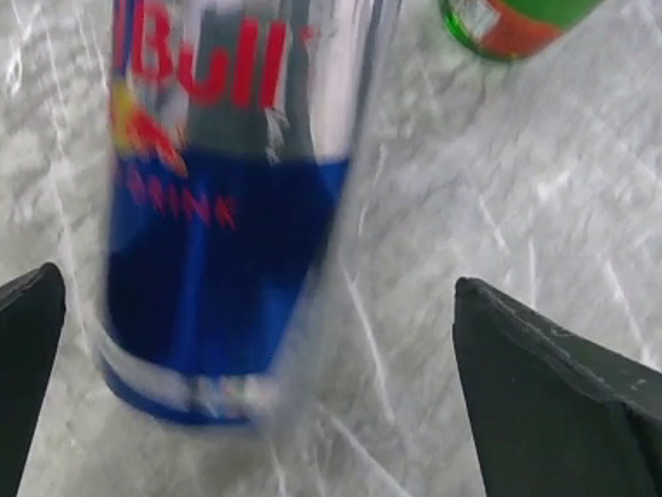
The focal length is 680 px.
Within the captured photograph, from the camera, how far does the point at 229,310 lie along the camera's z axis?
128 mm

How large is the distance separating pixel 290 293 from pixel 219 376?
23 mm

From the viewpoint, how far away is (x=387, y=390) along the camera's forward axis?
275mm

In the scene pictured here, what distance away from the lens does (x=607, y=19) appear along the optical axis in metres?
0.378

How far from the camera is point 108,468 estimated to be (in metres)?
0.236

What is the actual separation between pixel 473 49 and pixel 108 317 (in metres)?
0.258

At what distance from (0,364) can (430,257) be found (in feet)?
0.690

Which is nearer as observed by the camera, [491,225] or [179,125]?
[179,125]

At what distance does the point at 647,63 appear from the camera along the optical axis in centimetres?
37.7

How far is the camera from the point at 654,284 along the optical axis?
1.088ft

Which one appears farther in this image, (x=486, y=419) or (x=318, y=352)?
(x=318, y=352)

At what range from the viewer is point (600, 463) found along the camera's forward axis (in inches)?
3.33

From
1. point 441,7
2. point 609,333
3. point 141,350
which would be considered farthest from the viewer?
point 441,7

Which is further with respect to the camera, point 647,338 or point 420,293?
point 647,338

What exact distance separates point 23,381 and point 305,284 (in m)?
0.057

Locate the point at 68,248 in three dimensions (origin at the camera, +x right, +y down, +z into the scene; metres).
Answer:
(-0.100, 0.000, 0.253)

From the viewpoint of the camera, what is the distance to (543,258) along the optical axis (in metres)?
0.317

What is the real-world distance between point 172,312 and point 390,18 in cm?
6.7

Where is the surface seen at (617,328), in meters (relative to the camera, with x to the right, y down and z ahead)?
(0.129, 0.036, 0.318)

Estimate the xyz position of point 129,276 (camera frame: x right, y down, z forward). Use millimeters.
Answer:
(-39, 5, 129)

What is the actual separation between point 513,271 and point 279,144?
21.9 centimetres

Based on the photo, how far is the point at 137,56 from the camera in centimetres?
11.0

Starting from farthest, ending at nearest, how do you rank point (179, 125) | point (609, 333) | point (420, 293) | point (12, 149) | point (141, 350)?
1. point (609, 333)
2. point (420, 293)
3. point (12, 149)
4. point (141, 350)
5. point (179, 125)
